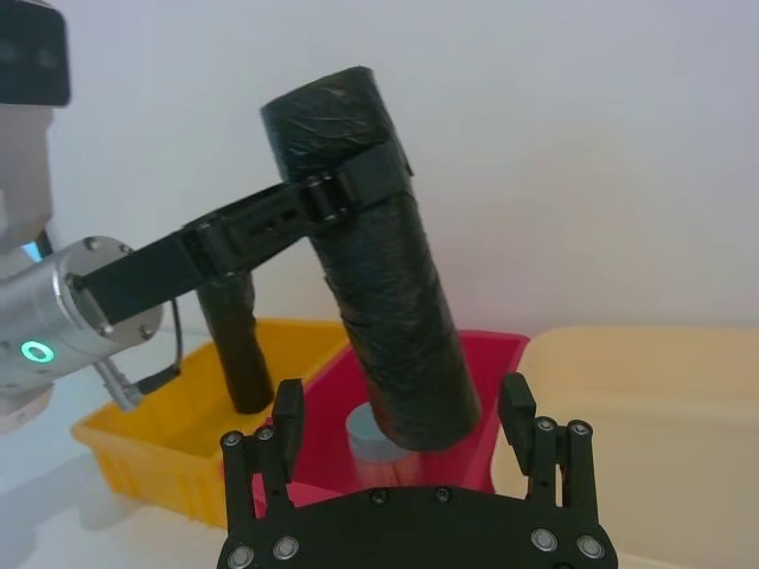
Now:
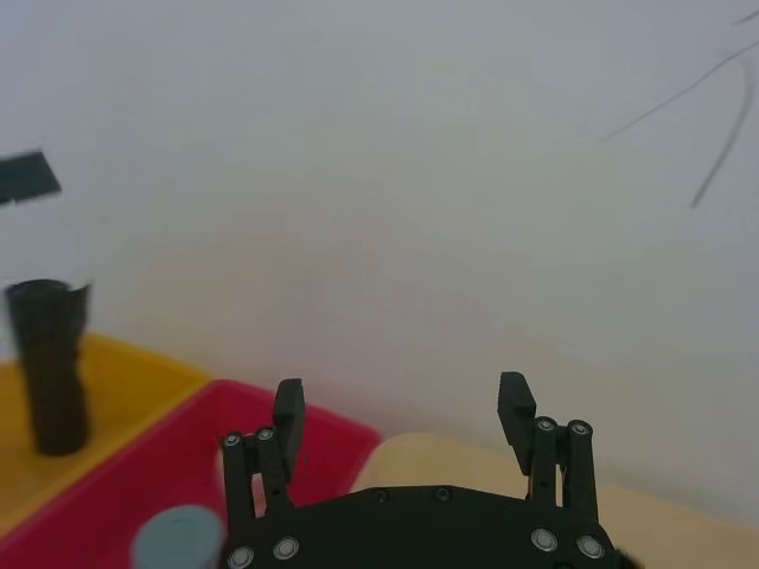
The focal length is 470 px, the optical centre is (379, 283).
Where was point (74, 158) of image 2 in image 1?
[208, 180]
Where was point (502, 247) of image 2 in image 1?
[602, 134]
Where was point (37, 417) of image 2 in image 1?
[233, 381]
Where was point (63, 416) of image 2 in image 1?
[251, 377]
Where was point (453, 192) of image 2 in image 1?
[541, 98]
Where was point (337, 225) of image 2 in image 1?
[440, 165]
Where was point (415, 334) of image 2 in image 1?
[537, 246]
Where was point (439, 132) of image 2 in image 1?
[515, 47]
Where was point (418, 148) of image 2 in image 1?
[498, 69]
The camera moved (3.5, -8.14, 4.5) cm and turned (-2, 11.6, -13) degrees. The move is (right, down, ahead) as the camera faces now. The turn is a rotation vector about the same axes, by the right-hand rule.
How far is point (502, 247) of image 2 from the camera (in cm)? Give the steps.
Same point in image 1: (602, 134)
Lens distortion: small
Corrected for the turn = (602, 134) rotated by (2, -11.6, 13) degrees = (523, 168)
Parallax in y = 168 - 247 = -79 px
Pixels from centre = 168 - 283 = -115 px
Depth = (focal length * move down - pixels from centre * move ahead) / parallax = (470 * (-8.14) - (-115) * 4.5) / (-79) = (-3825.8 - (-517.5)) / (-79) = -3308.3 / (-79) = 41.9 cm
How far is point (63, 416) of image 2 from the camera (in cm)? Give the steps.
Same point in image 1: (251, 377)
Lens distortion: small
Corrected for the turn = (251, 377) rotated by (2, -11.6, 13) degrees = (125, 322)
Parallax in y = 322 - 416 = -94 px
Pixels from centre = 322 - 283 = 39 px
Depth = (focal length * move down - pixels from centre * move ahead) / parallax = (470 * (-8.14) - 39 * 4.5) / (-94) = (-3825.8 - 175.5) / (-94) = -4001.3 / (-94) = 42.6 cm
